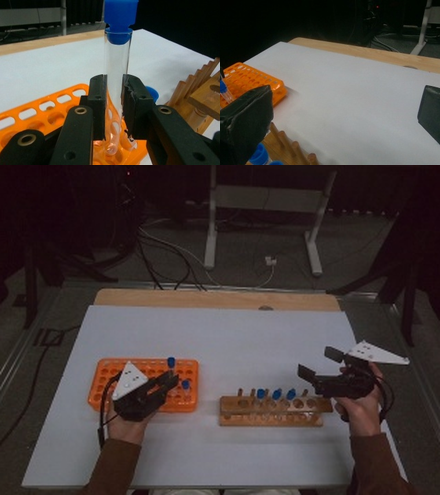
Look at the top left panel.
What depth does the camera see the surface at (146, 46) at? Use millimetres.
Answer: About 496mm from the camera.
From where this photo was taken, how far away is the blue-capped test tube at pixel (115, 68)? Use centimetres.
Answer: 7.3cm from the camera.
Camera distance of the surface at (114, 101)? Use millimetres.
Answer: Its depth is about 84mm.
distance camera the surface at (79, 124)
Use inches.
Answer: 2.4in from the camera.
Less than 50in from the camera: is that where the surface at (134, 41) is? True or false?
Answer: true
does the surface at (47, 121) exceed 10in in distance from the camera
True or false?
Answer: false
